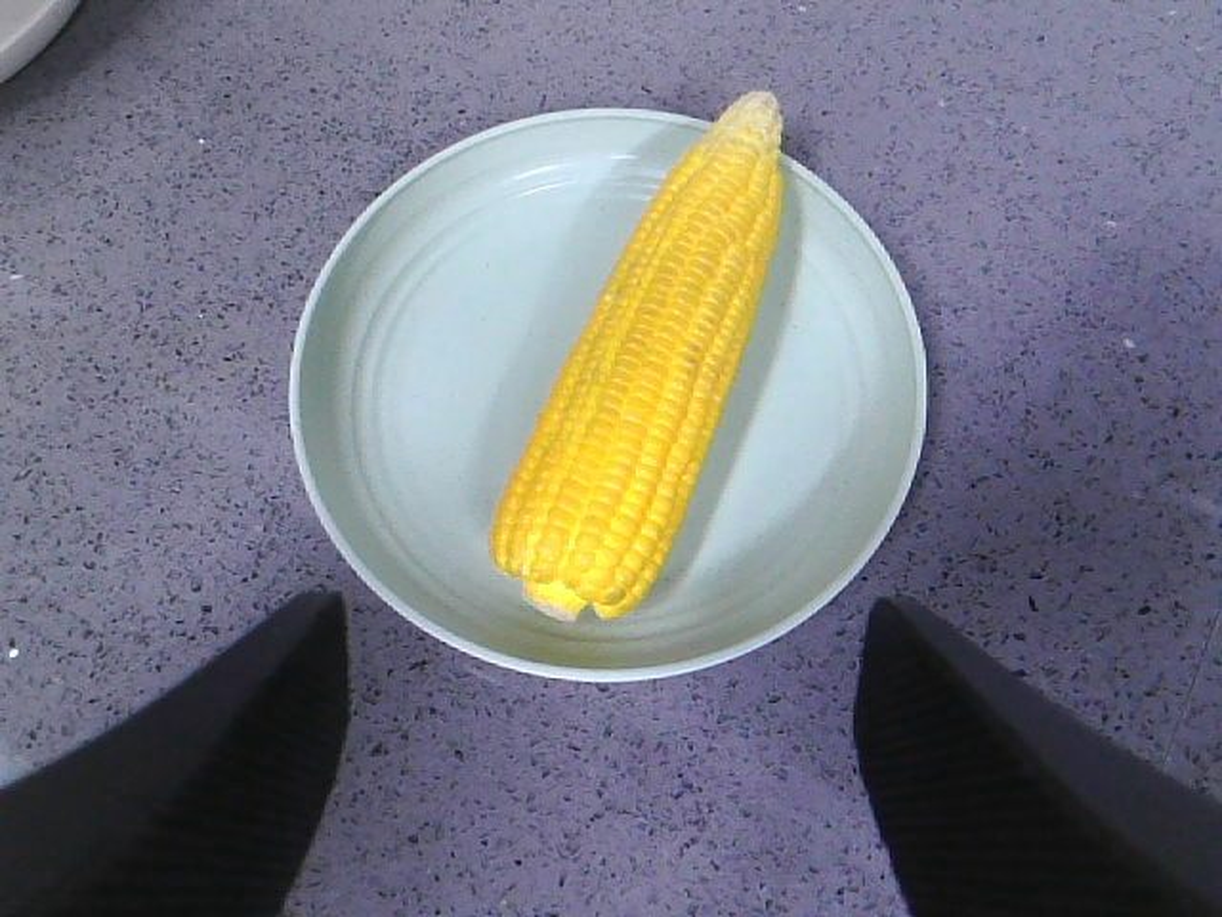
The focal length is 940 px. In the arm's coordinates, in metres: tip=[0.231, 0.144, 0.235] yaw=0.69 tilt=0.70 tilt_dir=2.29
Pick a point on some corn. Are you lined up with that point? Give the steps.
Corn: pixel (592, 511)
Where the gripper would land if lowered vertically: (610, 714)
Error right in the picture ≈ -0.005 m
Error up in the picture ≈ 0.050 m
Picture right, in the arm's axes = (cos(yaw), sin(yaw)) = (cos(0.69), sin(0.69)) = (0.771, 0.637)
Picture up, in the arm's axes = (-sin(yaw), cos(yaw)) = (-0.637, 0.771)
Move = error right × picture right + error up × picture up = -0.005 × (0.771, 0.637) + 0.050 × (-0.637, 0.771) = (-0.036, 0.035) m
New position = tip + move = (0.231, 0.144) + (-0.036, 0.035) = (0.195, 0.179) m
Length of the move = √((-0.036)² + 0.035²) = 0.050 m
Lined up (within 0.02 m)? 0.050 ≥ 0.02, so no
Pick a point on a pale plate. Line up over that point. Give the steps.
Pale plate: pixel (447, 310)
Where the gripper would land if lowered vertically: (610, 714)
Error right in the picture ≈ -0.057 m
Error up in the picture ≈ 0.131 m
Picture right, in the arm's axes = (cos(yaw), sin(yaw)) = (cos(0.69), sin(0.69)) = (0.771, 0.637)
Picture up, in the arm's axes = (-sin(yaw), cos(yaw)) = (-0.637, 0.771)
Move = error right × picture right + error up × picture up = -0.057 × (0.771, 0.637) + 0.131 × (-0.637, 0.771) = (-0.127, 0.065) m
New position = tip + move = (0.231, 0.144) + (-0.127, 0.065) = (0.104, 0.209) m
Length of the move = √((-0.127)² + 0.065²) = 0.143 m
Lined up already (within 0.02 m)? 0.143 ≥ 0.02, so no
